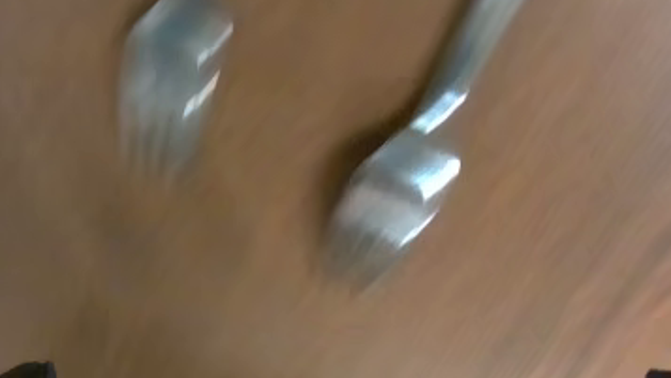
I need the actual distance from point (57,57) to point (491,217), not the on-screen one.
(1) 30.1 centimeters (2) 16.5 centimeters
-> 2
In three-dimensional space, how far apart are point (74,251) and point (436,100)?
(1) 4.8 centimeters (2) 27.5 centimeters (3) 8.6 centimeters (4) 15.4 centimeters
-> 4
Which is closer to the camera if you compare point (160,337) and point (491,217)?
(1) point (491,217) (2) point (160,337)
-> 1
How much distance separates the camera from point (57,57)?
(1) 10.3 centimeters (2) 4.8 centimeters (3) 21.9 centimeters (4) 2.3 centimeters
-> 3
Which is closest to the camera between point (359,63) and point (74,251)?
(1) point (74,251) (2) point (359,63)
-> 2
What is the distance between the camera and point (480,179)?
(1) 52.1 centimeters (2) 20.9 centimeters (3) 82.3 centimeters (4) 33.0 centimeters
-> 2
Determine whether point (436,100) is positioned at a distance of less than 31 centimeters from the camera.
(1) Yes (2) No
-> 1
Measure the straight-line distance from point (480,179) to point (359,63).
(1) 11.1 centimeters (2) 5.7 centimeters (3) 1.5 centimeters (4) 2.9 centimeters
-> 2
